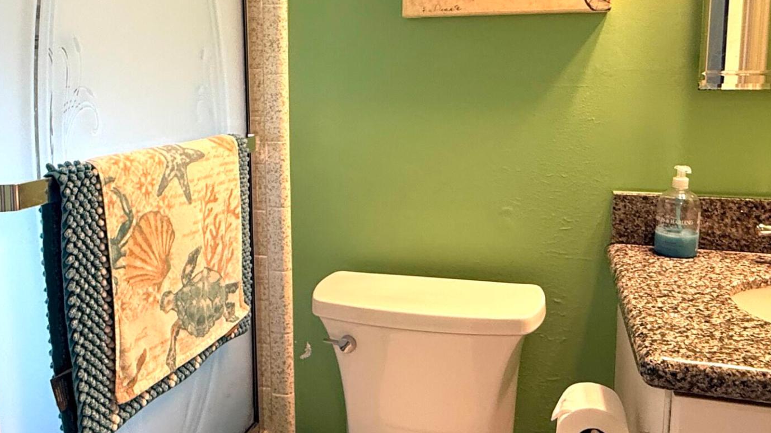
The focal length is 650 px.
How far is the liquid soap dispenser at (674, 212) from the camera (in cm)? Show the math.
Edges: (680, 164), (674, 257)
True size: about 17.5 cm
Size in the image = sqrt((680 - 674)^2 + (257 - 164)^2) = 93 px
Distance from the camera = focal length * true size / size in the image = 650 * 17.5 / 93 = 122.3 cm
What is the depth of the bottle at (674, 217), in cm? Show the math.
Edges: (681, 164), (675, 257)
True size: about 17.6 cm
Size in the image = sqrt((681 - 675)^2 + (257 - 164)^2) = 93 px
Distance from the camera = focal length * true size / size in the image = 650 * 17.6 / 93 = 123.0 cm
